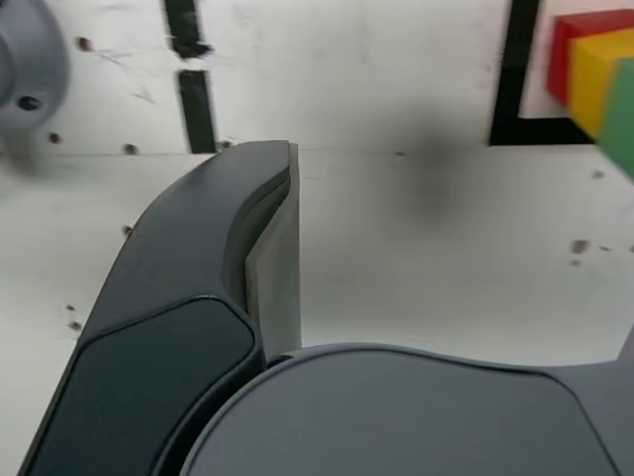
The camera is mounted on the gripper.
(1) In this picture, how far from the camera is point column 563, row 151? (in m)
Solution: The distance between the lens and point column 563, row 151 is 0.322 metres.
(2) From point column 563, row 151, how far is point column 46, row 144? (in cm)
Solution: The real-world distance between point column 563, row 151 and point column 46, row 144 is approximately 33.3 centimetres.
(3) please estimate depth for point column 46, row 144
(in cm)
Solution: From the lens, point column 46, row 144 is about 32.2 centimetres away.
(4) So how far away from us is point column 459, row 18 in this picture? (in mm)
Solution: Point column 459, row 18 has a depth from the camera of 277 millimetres.
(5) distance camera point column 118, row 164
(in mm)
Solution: Point column 118, row 164 is at a depth of 329 millimetres.
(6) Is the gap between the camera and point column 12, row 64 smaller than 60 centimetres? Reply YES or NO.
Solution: YES
